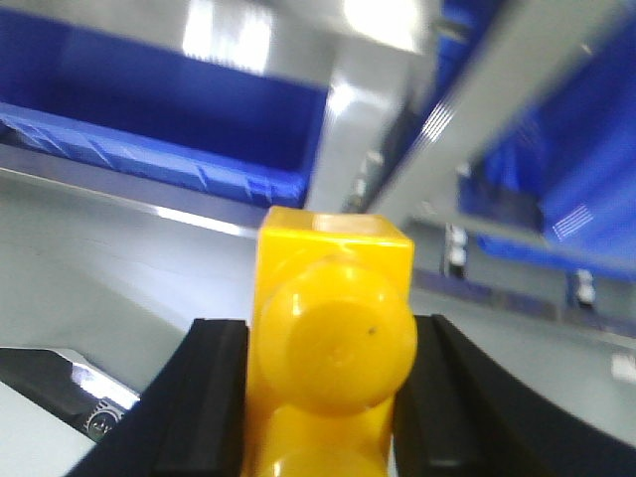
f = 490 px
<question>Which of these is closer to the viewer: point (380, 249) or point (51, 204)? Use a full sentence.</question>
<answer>Comparing how far point (380, 249) and point (51, 204) are from the camera, the nearer is point (380, 249).</answer>
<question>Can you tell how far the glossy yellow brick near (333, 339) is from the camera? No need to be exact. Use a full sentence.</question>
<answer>The glossy yellow brick near (333, 339) lies at roughly 8 cm from the camera.</answer>
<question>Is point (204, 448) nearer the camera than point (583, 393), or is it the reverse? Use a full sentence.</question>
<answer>Between point (204, 448) and point (583, 393), the lens is nearest to point (204, 448).</answer>
